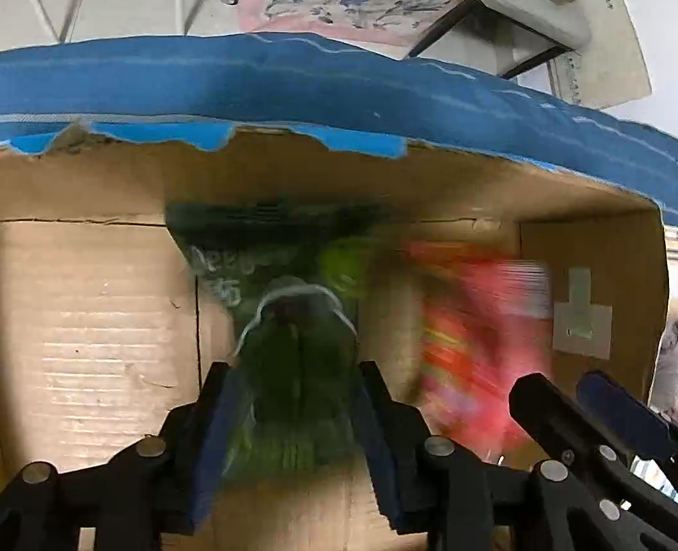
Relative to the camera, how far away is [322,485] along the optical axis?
8.05 inches

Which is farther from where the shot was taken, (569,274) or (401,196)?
(569,274)

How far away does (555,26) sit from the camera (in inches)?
27.13

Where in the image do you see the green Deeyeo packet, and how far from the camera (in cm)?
(288, 320), 14.6 cm

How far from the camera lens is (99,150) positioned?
68 mm

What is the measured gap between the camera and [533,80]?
0.976m

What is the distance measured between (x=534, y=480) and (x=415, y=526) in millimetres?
27

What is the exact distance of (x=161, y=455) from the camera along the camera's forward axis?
6.8cm

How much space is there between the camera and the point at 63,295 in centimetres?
15.1

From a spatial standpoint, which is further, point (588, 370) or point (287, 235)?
point (588, 370)

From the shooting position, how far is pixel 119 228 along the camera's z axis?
159mm

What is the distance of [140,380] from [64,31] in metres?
1.073

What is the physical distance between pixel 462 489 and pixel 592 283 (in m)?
0.177

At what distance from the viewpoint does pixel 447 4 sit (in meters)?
0.739

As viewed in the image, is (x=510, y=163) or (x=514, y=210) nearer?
(x=510, y=163)

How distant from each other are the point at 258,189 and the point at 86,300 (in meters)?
0.106

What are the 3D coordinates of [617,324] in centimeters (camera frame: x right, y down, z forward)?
(15.2, 2.6, 17.2)

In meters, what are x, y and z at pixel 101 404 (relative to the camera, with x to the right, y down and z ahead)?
(-0.116, 0.065, 0.161)
